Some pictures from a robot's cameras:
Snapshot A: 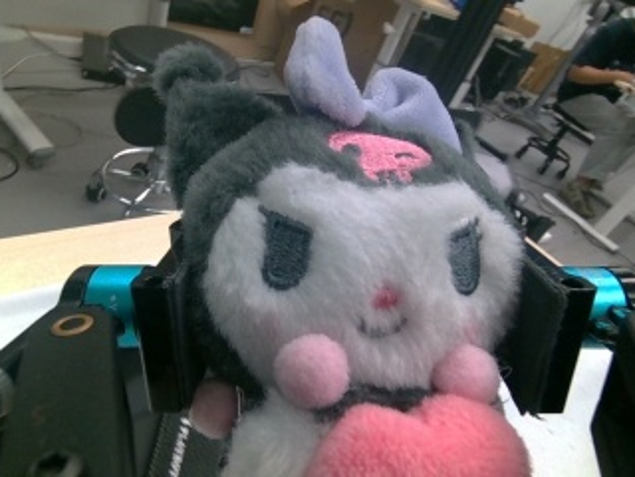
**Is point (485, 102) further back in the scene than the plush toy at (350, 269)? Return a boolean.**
true

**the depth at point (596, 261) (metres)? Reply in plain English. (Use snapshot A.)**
Relative to the camera, point (596, 261) sits at a depth of 2.21 m.

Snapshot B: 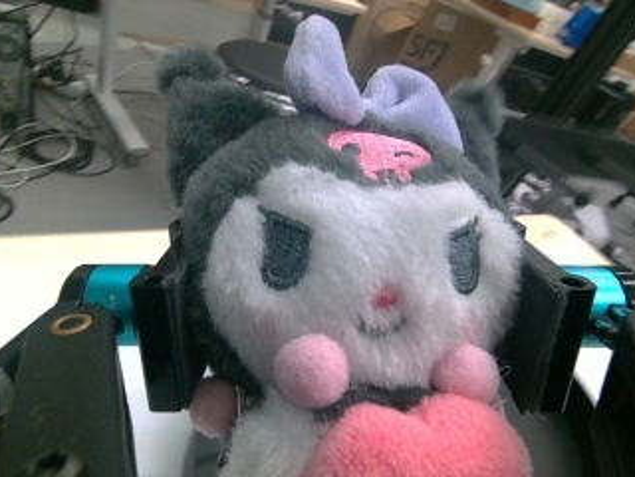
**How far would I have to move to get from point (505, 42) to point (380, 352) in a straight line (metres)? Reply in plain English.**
The real-world distance between point (505, 42) and point (380, 352) is approximately 2.19 m.

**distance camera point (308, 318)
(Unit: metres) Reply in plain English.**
The distance between the lens and point (308, 318) is 0.07 m.

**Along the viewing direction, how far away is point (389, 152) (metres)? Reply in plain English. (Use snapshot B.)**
Point (389, 152) sits 0.09 m from the camera.

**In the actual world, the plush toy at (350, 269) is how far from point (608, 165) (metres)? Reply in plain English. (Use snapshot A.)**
Straight-line distance, the plush toy at (350, 269) to point (608, 165): 3.10 m.

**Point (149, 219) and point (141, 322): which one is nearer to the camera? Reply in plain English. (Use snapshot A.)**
Looking at point (149, 219) and point (141, 322), what sits nearer the lens is point (141, 322).

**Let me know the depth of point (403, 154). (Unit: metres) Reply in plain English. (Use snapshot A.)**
Relative to the camera, point (403, 154) sits at a depth of 0.08 m.

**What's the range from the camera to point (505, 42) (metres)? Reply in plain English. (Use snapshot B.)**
The camera is separated from point (505, 42) by 1.91 m.

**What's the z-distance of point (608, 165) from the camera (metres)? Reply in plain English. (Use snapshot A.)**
The range from the camera to point (608, 165) is 2.61 m.

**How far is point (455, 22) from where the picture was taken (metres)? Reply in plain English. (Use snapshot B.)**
The depth of point (455, 22) is 2.21 m.

